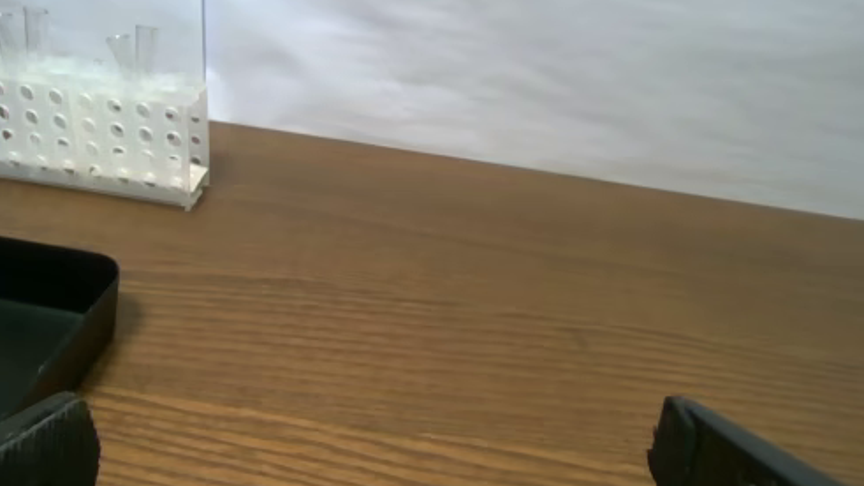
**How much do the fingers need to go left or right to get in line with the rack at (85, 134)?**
0.230 m left

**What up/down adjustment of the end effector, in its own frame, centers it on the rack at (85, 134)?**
0.056 m down

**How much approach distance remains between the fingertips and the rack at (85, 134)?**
approximately 0.359 m

